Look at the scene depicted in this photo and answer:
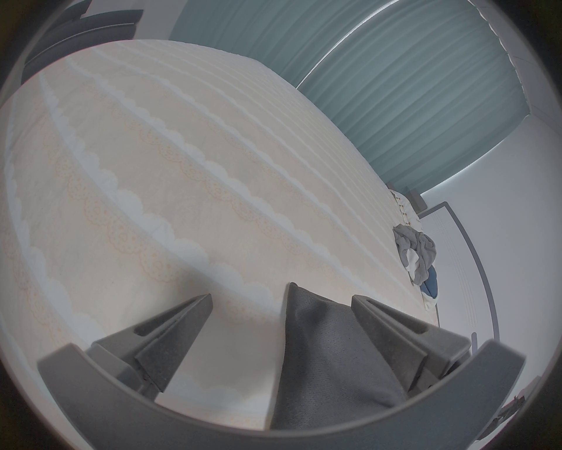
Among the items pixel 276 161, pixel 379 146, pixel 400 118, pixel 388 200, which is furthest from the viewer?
pixel 379 146

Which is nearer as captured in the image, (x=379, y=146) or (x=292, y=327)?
(x=292, y=327)

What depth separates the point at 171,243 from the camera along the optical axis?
88mm

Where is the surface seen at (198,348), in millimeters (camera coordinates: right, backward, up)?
(-49, -69, -74)

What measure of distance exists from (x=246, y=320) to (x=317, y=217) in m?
0.15

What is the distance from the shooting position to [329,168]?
12.78 inches

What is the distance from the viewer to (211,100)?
0.589 feet

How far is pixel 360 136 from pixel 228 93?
54.52 inches

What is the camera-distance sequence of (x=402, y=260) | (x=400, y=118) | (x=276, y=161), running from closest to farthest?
(x=276, y=161) → (x=402, y=260) → (x=400, y=118)

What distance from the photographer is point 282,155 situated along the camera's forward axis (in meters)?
0.22

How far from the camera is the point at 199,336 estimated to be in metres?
0.07

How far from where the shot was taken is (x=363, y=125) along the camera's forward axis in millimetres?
1093

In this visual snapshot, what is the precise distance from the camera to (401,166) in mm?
1238

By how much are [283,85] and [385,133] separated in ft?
3.43

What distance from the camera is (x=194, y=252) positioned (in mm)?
95

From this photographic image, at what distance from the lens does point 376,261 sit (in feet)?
0.89

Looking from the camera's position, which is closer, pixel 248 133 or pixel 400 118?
pixel 248 133

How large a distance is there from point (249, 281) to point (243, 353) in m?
0.05

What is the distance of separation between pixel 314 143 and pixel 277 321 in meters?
0.38

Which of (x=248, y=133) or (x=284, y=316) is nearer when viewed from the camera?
(x=284, y=316)

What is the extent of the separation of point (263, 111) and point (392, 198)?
46.07 inches

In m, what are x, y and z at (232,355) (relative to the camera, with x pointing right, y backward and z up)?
(-0.031, -0.078, -0.084)

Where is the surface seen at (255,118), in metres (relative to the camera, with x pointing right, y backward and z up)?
(-0.042, -0.225, 0.181)
